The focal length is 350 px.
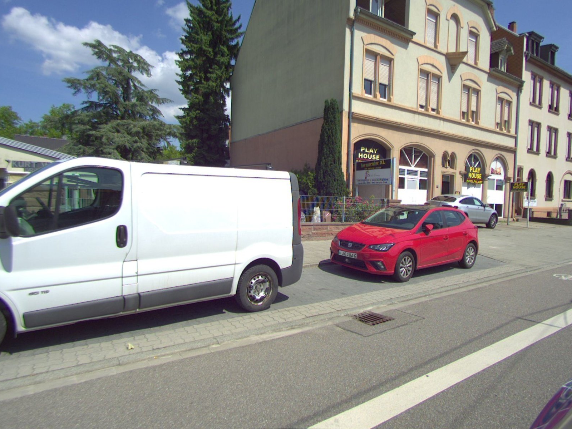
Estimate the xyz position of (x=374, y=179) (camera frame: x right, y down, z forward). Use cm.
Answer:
(367, -141, 1465)

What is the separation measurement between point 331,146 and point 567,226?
16.5m

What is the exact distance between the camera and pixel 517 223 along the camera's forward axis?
20751 mm

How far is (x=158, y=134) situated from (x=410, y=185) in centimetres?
4886

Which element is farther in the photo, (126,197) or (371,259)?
(371,259)

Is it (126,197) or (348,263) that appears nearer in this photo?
(126,197)

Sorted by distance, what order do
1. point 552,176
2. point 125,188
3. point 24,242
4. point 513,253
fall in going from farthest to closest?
point 552,176 > point 513,253 > point 125,188 > point 24,242

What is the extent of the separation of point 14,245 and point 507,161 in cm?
2721

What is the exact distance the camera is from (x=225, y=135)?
25.6m

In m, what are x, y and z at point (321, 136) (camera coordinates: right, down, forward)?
(1.53, -3.24, 15.34)

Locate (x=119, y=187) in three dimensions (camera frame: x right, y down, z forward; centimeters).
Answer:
(-177, -28, 380)

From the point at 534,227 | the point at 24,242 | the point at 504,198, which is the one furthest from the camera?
the point at 504,198

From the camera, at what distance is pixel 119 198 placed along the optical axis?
3.80 m

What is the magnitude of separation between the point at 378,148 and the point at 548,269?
1002 centimetres

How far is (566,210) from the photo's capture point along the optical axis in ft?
80.0

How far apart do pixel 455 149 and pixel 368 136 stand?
705cm

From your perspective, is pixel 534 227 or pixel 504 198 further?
pixel 504 198

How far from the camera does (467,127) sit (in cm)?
2093

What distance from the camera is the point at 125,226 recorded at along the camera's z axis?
381cm

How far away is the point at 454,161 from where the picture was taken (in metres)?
20.7

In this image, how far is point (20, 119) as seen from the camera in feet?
246

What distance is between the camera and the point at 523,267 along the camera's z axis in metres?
8.62

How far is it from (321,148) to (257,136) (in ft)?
26.6
